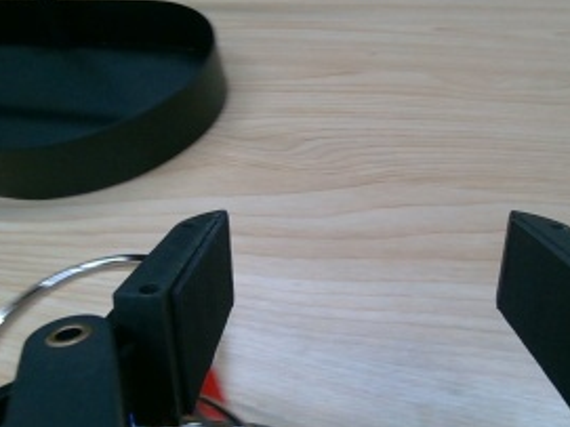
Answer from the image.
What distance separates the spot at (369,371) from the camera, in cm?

~14.3 cm.

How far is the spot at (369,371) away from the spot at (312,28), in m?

~0.256 m.

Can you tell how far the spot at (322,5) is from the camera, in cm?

~34.9 cm.

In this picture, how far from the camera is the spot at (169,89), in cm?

~28.5 cm.

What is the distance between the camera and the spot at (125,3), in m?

~0.314 m.

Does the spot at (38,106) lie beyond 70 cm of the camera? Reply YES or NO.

NO.

